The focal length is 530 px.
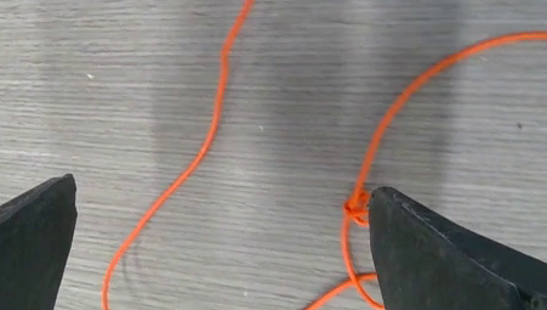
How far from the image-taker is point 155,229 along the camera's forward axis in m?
0.210

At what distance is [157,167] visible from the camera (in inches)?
7.95

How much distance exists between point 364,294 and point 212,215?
6.3 centimetres

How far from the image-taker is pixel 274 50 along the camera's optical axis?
179 millimetres

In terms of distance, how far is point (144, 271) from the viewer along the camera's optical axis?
0.712ft

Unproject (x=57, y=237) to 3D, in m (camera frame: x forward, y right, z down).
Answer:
(0.133, -0.056, 0.021)

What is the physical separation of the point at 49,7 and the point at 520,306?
0.185 m

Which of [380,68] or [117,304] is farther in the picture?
[117,304]

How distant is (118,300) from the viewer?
0.737 feet

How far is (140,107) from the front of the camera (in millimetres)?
197

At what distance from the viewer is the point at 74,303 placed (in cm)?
23.1

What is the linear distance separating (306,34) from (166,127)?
0.206ft

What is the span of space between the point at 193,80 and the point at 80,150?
0.059 m

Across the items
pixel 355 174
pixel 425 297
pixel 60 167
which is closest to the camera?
pixel 425 297

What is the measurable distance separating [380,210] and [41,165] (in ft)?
0.478

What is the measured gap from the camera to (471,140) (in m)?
0.174

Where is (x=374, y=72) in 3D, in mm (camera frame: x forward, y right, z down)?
(174, 33, -27)

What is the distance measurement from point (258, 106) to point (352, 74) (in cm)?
3.4

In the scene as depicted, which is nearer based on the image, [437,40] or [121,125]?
[437,40]

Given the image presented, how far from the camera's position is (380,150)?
18.1 centimetres

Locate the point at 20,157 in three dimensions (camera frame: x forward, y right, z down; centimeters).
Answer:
(21.6, -10.9, 0.1)

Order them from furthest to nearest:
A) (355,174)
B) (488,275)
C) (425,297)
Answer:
1. (355,174)
2. (425,297)
3. (488,275)

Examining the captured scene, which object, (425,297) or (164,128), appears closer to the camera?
(425,297)
